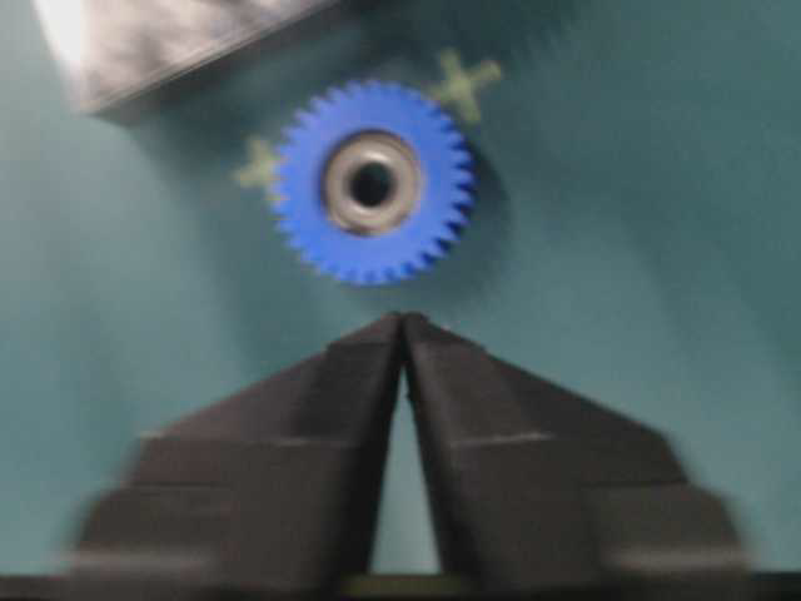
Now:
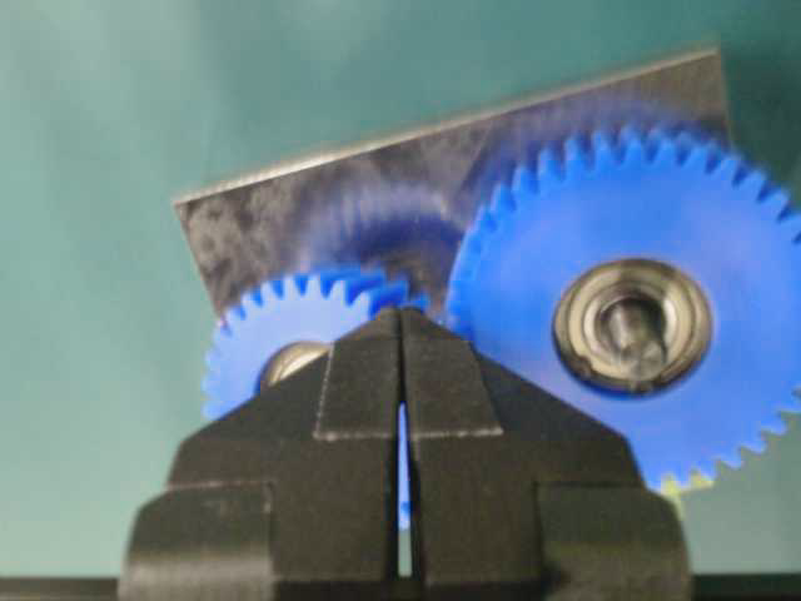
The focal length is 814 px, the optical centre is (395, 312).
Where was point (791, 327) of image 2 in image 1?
out of view
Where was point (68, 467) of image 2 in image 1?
out of view
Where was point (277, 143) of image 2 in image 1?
out of view
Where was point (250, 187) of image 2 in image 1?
out of view
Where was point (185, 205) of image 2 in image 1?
out of view
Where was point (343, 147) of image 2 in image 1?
out of view
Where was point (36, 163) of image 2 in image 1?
out of view
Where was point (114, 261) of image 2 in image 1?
out of view
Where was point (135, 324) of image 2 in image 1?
out of view
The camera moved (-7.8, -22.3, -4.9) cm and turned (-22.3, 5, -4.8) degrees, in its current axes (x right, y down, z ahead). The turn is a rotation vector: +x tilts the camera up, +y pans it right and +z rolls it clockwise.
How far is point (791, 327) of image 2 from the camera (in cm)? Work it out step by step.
Same point in image 1: out of view, so can't triangulate
Estimated depth ≈ 17.6 cm
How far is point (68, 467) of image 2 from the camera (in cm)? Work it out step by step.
Same point in image 1: out of view, so can't triangulate
Estimated depth ≈ 29.3 cm
